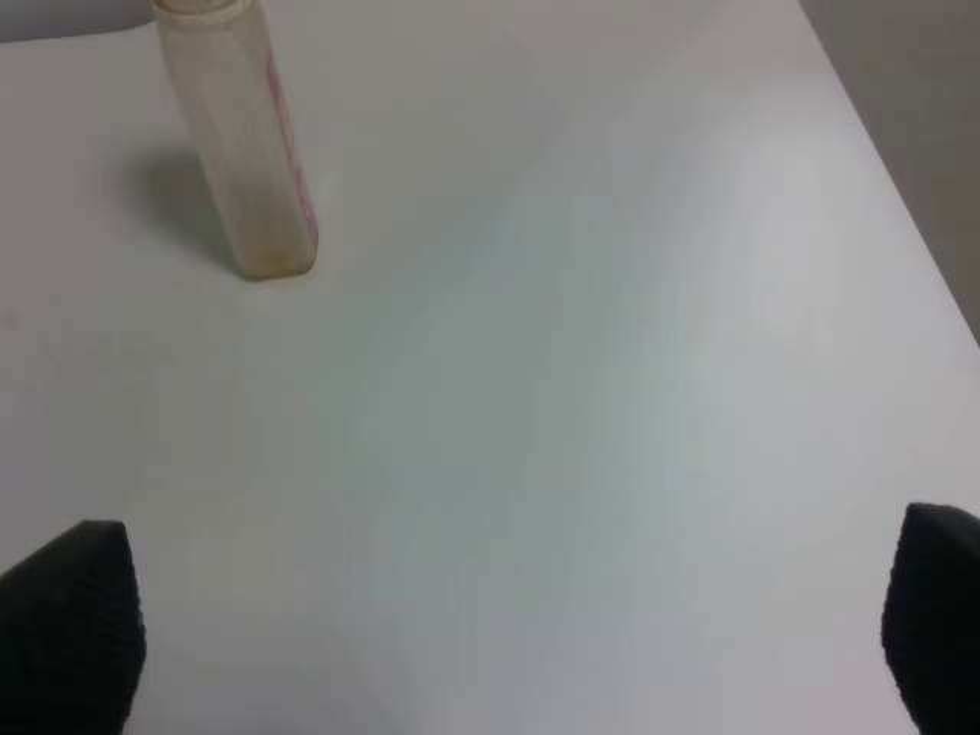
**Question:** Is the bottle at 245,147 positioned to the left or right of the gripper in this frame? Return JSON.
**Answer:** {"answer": "left"}

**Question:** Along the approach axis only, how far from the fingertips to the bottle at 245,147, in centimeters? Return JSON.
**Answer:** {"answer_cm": 30.4}

